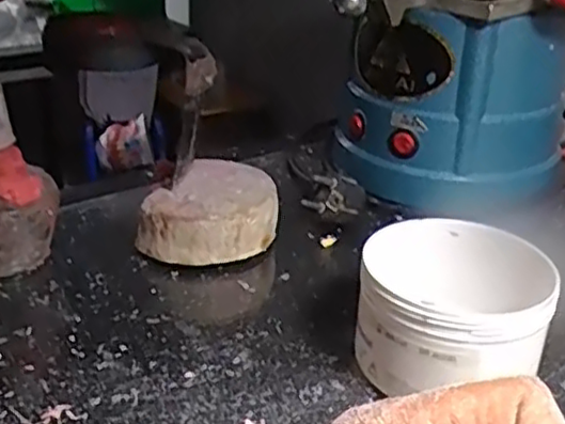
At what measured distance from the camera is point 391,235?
0.385m

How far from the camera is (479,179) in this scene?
53.6 centimetres

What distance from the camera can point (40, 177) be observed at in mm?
444

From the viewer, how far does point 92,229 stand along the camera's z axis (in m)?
0.512

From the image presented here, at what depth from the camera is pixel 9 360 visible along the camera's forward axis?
14.79 inches

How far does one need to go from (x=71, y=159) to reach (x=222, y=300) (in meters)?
0.494

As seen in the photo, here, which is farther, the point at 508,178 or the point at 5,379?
the point at 508,178

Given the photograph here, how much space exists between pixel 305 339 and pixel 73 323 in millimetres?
131

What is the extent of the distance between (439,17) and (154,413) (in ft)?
0.996

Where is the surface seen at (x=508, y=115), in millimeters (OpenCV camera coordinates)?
(161, -69, 533)

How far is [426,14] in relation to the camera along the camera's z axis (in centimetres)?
48.2

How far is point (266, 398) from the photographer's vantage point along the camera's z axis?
35.8 cm

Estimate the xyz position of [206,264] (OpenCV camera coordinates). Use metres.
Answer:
(-0.047, 0.033, 0.459)

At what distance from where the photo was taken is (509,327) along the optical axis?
0.331 meters

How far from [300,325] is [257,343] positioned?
0.105 ft

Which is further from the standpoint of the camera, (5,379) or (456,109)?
(456,109)

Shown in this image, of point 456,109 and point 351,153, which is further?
point 351,153

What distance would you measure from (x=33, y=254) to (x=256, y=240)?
5.52 inches

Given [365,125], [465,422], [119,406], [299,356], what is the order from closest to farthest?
[465,422] → [119,406] → [299,356] → [365,125]

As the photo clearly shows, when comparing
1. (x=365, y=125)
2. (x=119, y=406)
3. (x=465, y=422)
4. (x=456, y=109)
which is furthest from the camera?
(x=365, y=125)

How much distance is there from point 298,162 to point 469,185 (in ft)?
0.542

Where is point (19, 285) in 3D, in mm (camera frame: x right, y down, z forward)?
(-160, 45, 443)

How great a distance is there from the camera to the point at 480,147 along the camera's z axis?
1.731 ft
